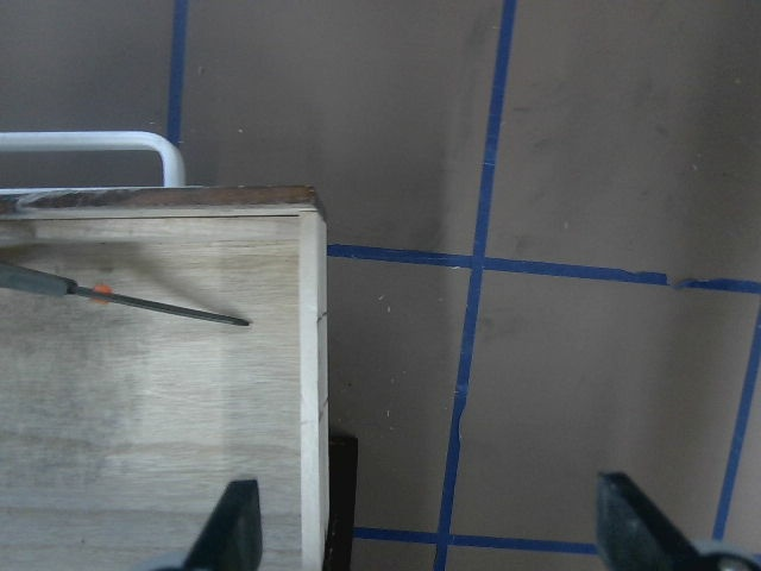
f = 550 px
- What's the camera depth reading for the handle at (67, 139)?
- 28.5 cm
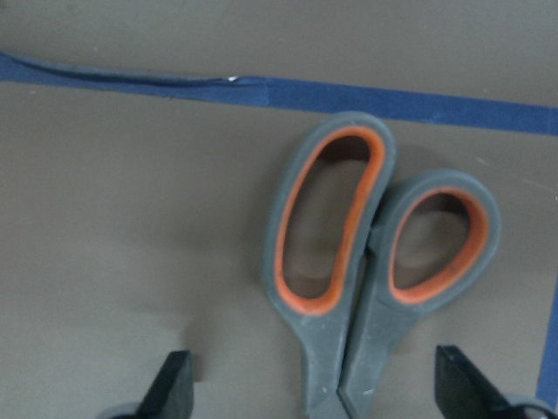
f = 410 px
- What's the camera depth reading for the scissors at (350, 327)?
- 14.5 cm
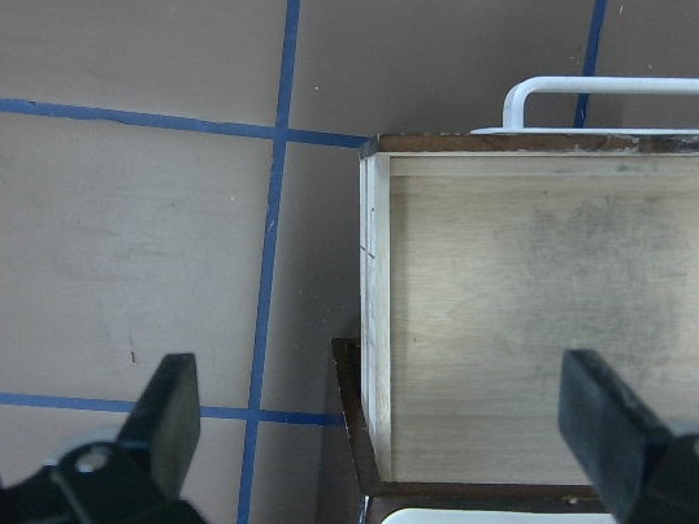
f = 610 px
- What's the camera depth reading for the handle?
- 34.2 cm
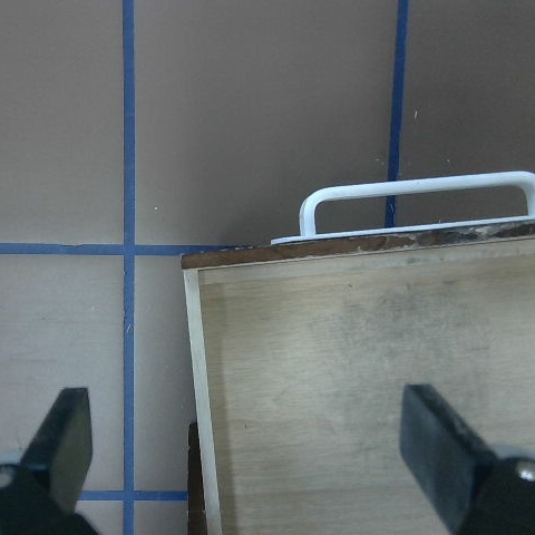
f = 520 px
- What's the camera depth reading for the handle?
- 34.3 cm
